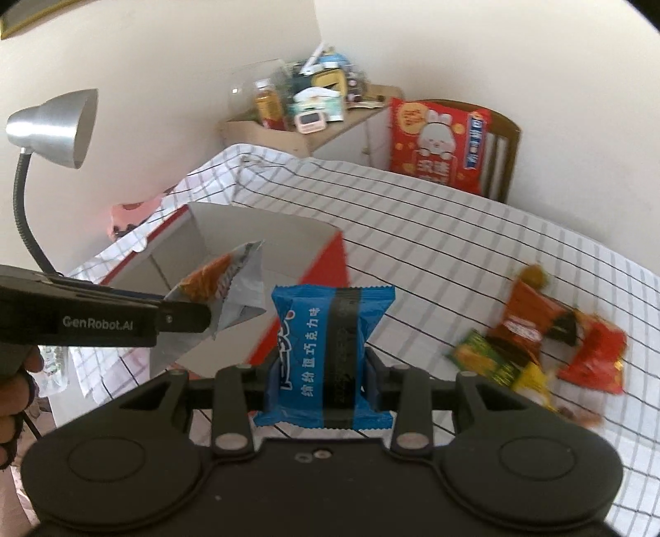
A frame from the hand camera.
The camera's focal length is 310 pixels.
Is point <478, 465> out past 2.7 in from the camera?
No
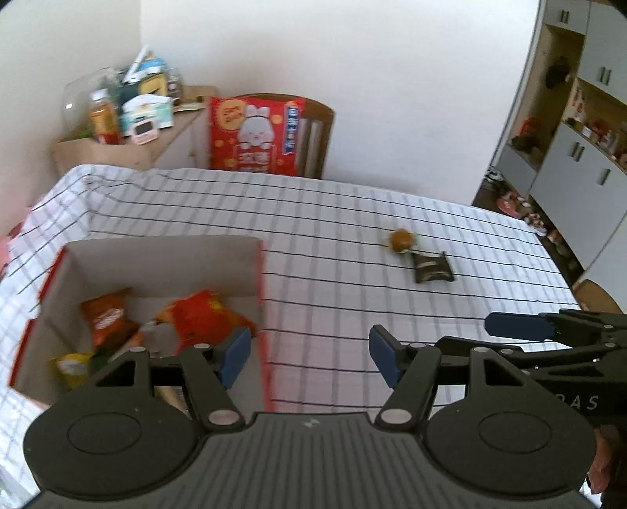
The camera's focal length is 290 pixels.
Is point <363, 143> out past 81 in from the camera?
No
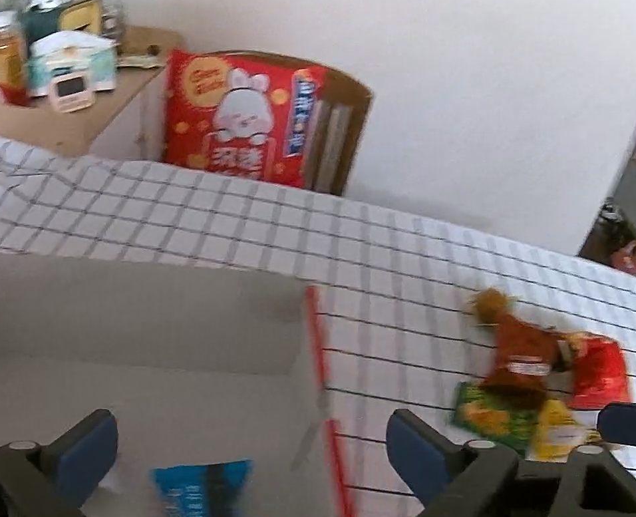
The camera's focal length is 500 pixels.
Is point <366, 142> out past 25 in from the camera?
Yes
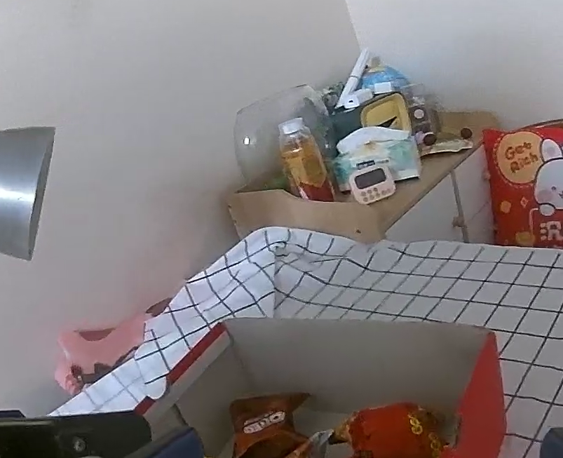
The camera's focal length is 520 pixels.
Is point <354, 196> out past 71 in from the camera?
No
